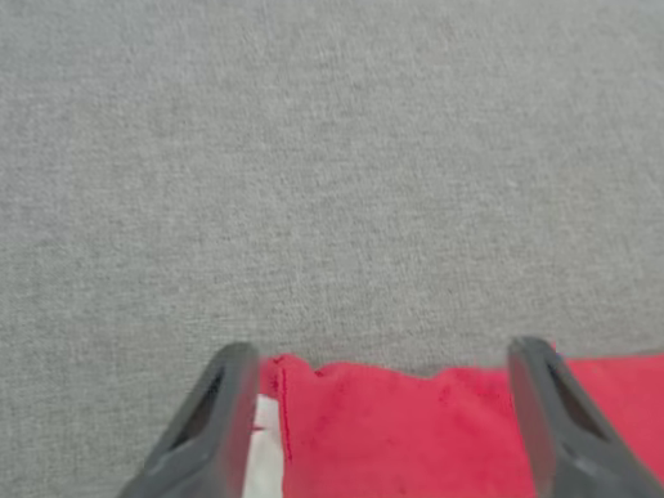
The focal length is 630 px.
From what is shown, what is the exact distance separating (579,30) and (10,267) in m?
0.276

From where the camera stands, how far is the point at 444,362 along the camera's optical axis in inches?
8.52

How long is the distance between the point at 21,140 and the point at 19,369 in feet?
0.295

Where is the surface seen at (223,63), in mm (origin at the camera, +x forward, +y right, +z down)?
(272, -45, -78)

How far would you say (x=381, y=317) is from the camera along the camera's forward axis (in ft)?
0.728

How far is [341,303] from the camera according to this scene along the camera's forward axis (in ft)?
0.731

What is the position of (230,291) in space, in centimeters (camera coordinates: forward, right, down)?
(22.1, -3.4, 1.4)

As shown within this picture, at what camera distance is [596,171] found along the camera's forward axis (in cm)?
26.3

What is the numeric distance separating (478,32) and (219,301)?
183 mm

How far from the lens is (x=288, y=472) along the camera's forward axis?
0.607 feet

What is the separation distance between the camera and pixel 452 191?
0.250 m

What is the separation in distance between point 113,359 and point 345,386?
7.5 cm

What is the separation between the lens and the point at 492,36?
0.984 ft

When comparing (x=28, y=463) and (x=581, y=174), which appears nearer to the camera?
(x=28, y=463)

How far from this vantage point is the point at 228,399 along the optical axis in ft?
0.292

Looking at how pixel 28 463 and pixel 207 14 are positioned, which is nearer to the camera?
pixel 28 463

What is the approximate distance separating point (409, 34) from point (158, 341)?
18.0 centimetres

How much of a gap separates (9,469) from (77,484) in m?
0.020

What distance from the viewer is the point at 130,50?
0.892 feet

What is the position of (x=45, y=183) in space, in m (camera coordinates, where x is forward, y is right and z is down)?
(0.237, -0.103, -0.024)
